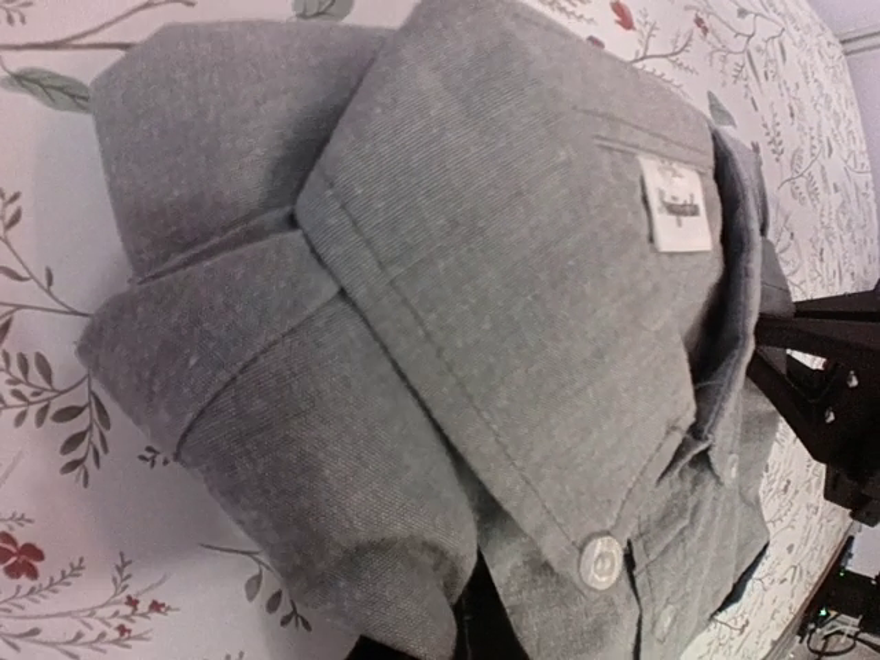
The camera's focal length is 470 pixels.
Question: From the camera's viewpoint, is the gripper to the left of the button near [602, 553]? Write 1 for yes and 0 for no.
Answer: 1

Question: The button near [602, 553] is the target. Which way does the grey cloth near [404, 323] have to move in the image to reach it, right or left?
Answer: right

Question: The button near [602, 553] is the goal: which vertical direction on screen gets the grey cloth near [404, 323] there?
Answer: down

